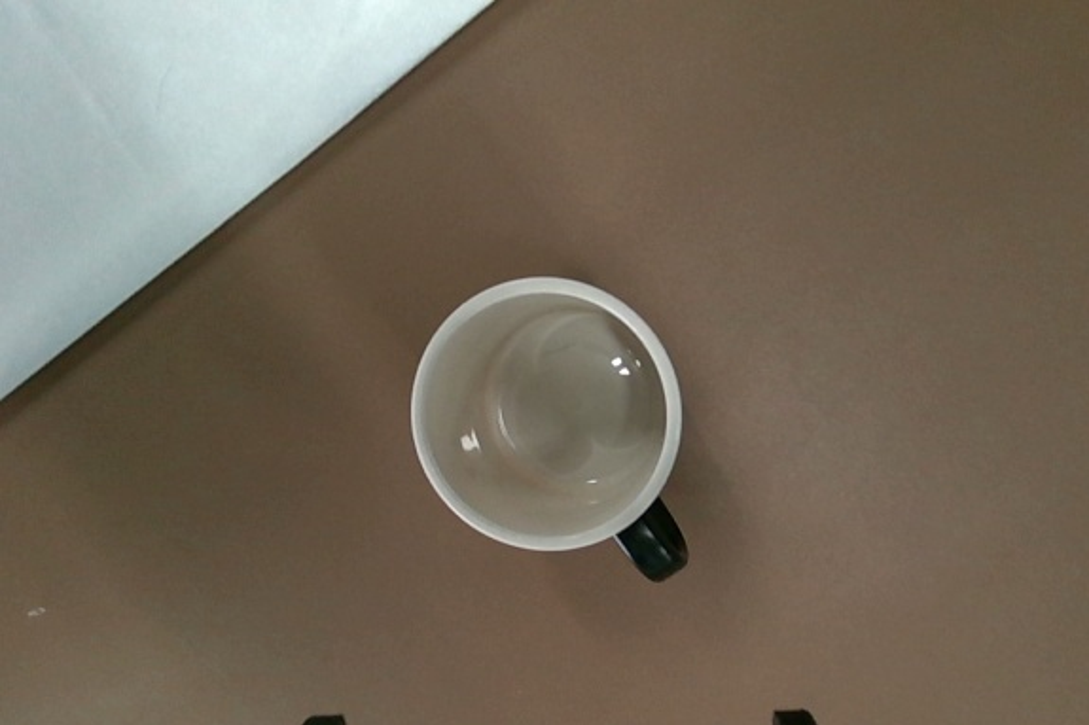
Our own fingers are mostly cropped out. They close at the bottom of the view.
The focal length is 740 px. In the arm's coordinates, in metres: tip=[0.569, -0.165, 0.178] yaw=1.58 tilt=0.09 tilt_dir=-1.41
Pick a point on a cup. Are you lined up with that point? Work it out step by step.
Cup: pixel (544, 389)
Going straight down, the gripper lands at: (619, 535)
Offset right in the picture ≈ -0.033 m
Offset up in the picture ≈ 0.068 m
Picture right, in the arm's axes = (cos(yaw), sin(yaw)) = (cos(1.58), sin(1.58)) = (-0.009, 1.000)
Picture up, in the arm's axes = (-sin(yaw), cos(yaw)) = (-1.000, -0.009)
Move = offset right · picture right + offset up · picture up = -0.033 · (-0.009, 1.000) + 0.068 · (-1.000, -0.009) = (-0.068, -0.034) m
New position = tip + move = (0.569, -0.165) + (-0.068, -0.034) = (0.501, -0.199) m
Distance to move = √((-0.068)² + (-0.034)²) = 0.076 m
Lined up (within 0.02 m)? 0.076 ≥ 0.02, so no
